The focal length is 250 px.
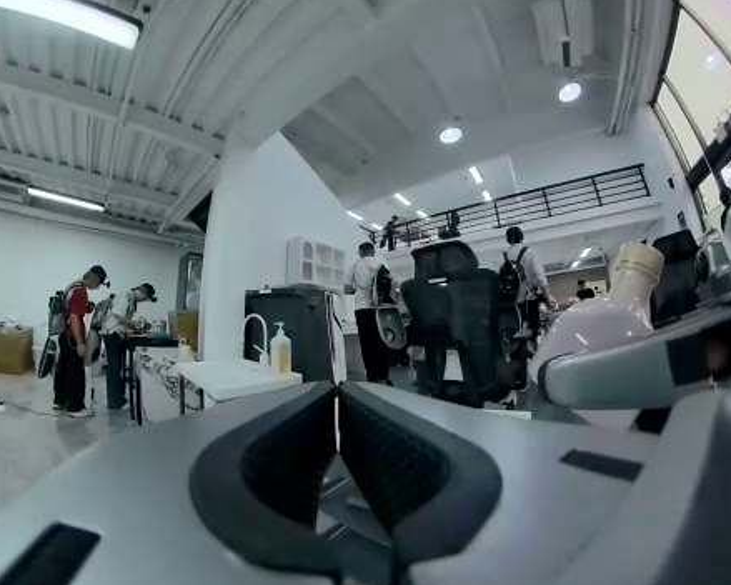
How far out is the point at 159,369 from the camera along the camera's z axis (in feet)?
4.822

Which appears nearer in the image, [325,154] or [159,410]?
[159,410]

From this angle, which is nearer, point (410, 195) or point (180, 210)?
point (180, 210)

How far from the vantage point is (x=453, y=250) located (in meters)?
1.140

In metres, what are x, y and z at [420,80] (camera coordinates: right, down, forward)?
(1.391, -4.757, 4.567)

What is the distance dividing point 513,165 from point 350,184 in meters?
5.019

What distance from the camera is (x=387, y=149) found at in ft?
22.754

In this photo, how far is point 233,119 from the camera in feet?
5.900

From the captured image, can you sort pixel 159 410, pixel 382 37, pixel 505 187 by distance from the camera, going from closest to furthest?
pixel 382 37 → pixel 159 410 → pixel 505 187

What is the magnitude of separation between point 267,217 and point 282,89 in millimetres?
1826

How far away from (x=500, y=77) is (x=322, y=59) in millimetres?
5704

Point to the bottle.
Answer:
(600, 329)

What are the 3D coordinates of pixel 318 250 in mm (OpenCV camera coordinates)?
(-670, -598, 3546)

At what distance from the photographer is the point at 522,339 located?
49.92 inches

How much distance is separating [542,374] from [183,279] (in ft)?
12.625

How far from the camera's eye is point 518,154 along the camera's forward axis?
5803 mm

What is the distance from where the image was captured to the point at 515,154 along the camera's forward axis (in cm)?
585.8

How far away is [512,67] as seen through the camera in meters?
3.900
